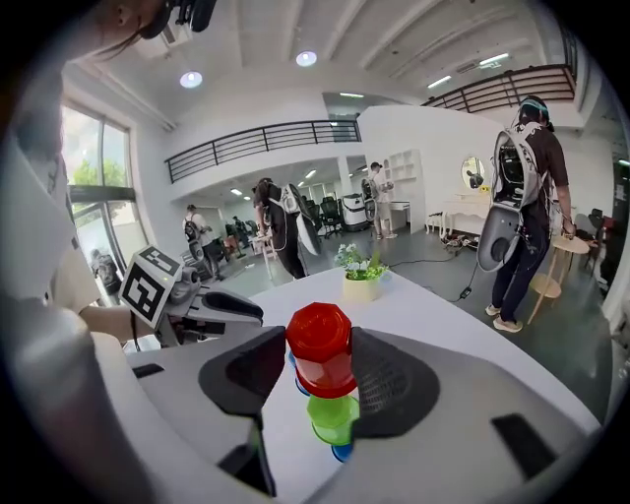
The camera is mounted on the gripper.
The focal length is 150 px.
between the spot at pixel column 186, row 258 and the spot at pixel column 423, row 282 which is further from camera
spot at pixel column 186, row 258
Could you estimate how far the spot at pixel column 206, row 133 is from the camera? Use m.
2.91
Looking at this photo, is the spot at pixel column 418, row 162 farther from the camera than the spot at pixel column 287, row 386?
yep
